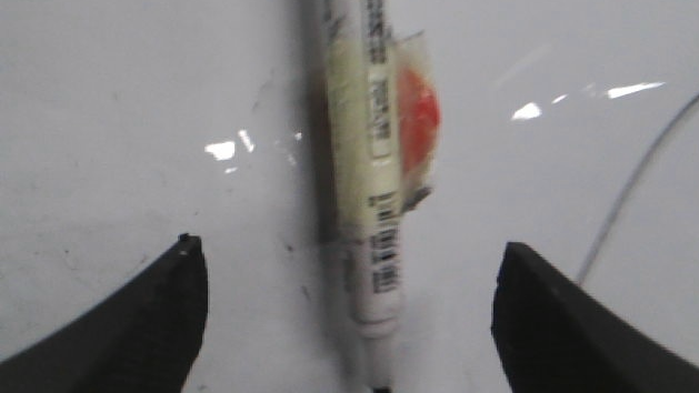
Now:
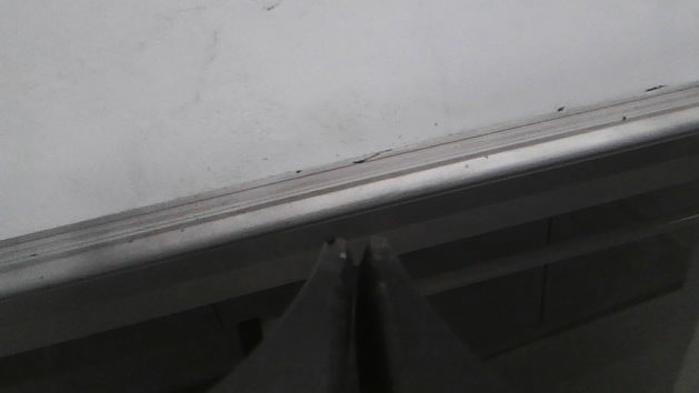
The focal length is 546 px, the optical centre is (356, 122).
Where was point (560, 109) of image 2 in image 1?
out of view
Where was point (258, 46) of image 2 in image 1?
out of view
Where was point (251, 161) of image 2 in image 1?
out of view
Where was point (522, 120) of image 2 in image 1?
out of view
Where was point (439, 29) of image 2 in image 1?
out of view
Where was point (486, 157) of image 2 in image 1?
out of view
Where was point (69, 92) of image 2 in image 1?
out of view
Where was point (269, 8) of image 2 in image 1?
out of view
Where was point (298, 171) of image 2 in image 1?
out of view
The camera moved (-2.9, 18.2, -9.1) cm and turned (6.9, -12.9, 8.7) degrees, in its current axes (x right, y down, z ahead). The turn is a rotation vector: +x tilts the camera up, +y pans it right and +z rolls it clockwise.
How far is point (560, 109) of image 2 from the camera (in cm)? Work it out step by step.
Match in image 1: out of view, so can't triangulate
Depth by eye ≈ 22.6 cm
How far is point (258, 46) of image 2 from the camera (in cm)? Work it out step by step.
Match in image 1: out of view, so can't triangulate
Depth by eye ≈ 21.6 cm
